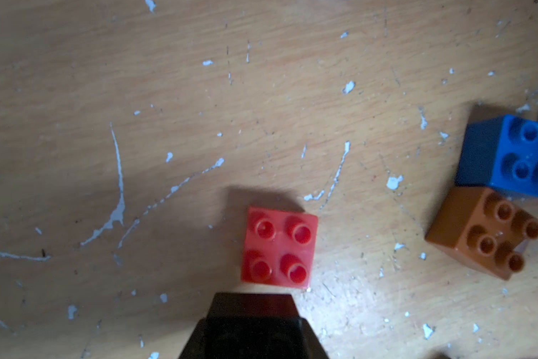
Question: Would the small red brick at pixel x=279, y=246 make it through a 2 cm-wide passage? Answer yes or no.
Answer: no

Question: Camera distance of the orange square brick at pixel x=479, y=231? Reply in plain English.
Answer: Looking through the camera, the orange square brick at pixel x=479, y=231 is about 4.4 in away.

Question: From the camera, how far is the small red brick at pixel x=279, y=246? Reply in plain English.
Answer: The z-distance from the camera to the small red brick at pixel x=279, y=246 is 4.2 in.

